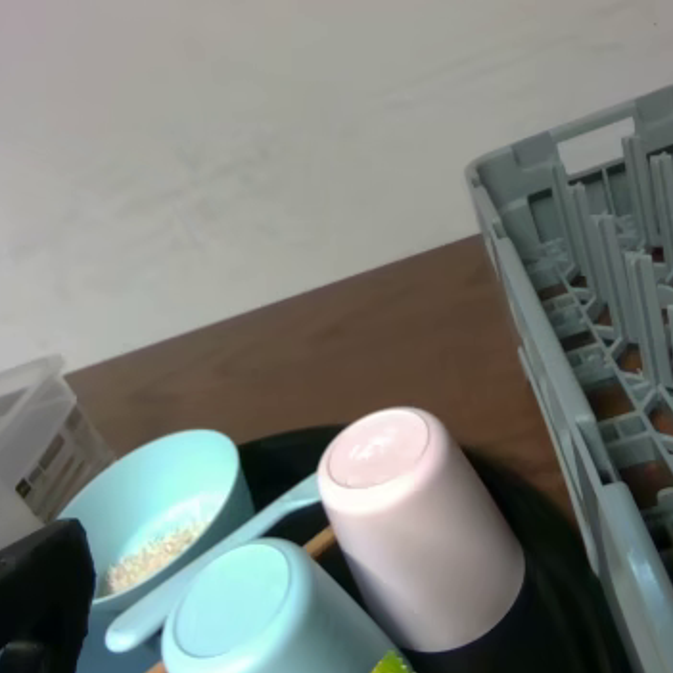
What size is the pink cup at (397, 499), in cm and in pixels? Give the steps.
True size: about 10.3 cm
Endpoints: (352, 424), (479, 636)
Size in pixels = sqrt((479 - 352)^2 + (636 - 424)^2) = 247 px
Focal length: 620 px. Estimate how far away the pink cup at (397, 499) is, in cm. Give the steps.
Depth = focal length * true size / size in pixels = 620 * 10.3 / 247 = 25.9 cm
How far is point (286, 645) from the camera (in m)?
0.193
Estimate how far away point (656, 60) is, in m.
0.520
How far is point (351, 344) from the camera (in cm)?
51.8
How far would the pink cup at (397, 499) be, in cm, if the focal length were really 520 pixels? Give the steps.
Depth = focal length * true size / size in pixels = 520 * 10.3 / 247 = 21.7 cm
